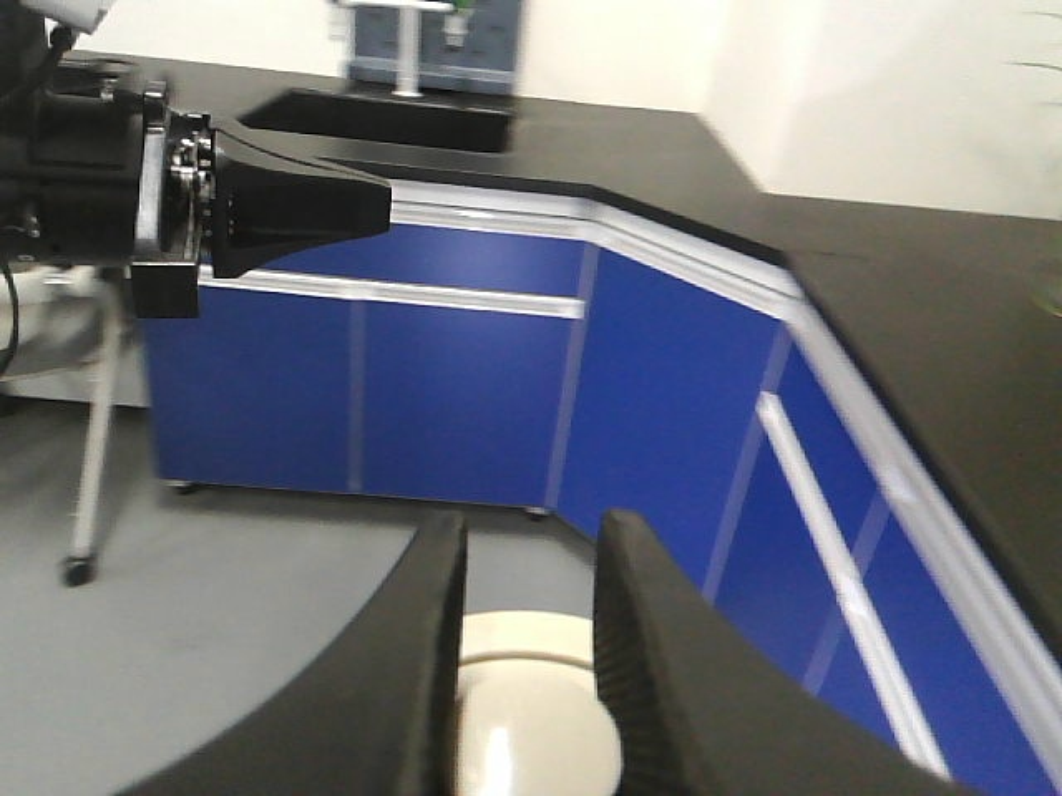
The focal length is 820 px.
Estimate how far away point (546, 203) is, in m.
1.351
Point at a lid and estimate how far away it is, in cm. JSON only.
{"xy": [528, 730], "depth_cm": 9.3}
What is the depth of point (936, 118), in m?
1.301
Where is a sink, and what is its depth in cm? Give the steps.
Pixel: (382, 113)
Endpoints: (261, 105), (510, 129)
Apparent span = sqrt((510 - 261)^2 + (129 - 105)^2) = 250 px
Physical span ≈ 50.4 cm
Distance = focal length * physical span / apparent span = 820 * 50.4 / 250 = 165.3 cm
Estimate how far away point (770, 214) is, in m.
1.249
